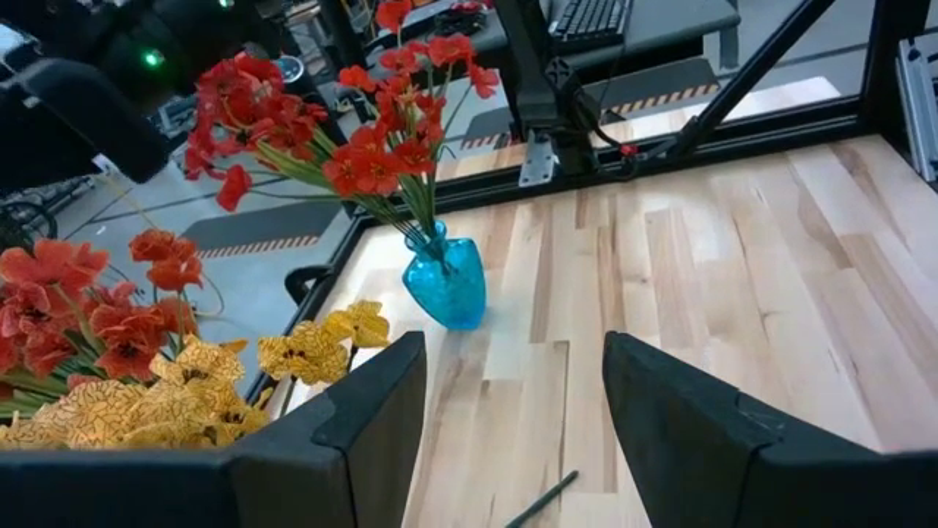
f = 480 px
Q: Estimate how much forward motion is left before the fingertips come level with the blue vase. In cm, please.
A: About 37.3 cm along the axis.
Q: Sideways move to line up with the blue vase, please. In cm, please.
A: It comes to 4.2 cm left.
